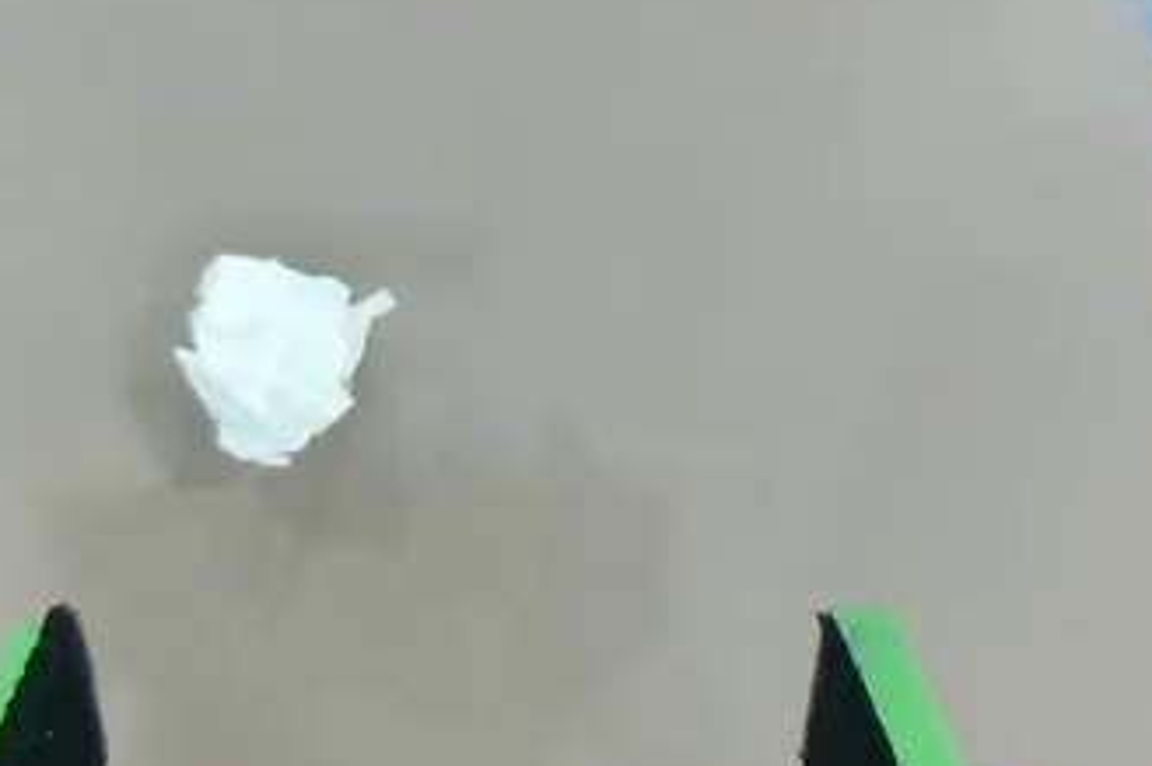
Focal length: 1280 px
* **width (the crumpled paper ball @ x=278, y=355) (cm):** 4.3
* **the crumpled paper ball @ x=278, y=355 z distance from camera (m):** 0.305
